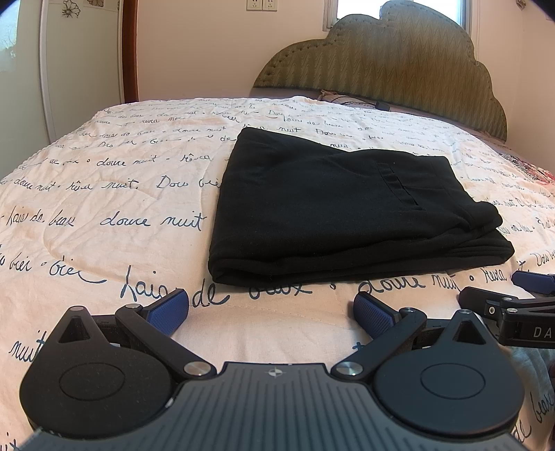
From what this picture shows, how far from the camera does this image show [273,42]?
3.964 ft

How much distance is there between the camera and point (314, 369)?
62 millimetres

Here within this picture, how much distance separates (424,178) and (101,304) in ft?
1.010

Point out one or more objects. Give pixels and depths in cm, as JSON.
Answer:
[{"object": "bedspread", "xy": [104, 194], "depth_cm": 22.5}, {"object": "black pants", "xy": [333, 208], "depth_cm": 18.3}, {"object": "green padded headboard", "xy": [399, 62], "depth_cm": 122.9}]

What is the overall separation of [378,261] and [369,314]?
0.052 m

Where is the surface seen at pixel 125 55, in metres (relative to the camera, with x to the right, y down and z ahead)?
(-0.929, -1.081, 1.142)

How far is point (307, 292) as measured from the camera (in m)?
0.152

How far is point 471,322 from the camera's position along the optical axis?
0.235 ft

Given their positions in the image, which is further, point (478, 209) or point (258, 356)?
point (478, 209)

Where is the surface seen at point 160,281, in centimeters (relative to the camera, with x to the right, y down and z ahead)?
(-7.2, 3.4, 14.9)

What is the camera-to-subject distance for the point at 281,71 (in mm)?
1279

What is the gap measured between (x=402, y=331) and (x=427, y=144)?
526 millimetres

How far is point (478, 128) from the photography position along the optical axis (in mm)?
1491

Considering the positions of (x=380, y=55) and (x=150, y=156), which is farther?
(x=380, y=55)

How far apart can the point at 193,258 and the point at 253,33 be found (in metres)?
1.523

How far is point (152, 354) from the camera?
0.066m

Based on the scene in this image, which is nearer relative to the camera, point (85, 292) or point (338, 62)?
point (85, 292)

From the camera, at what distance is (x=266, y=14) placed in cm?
110.7
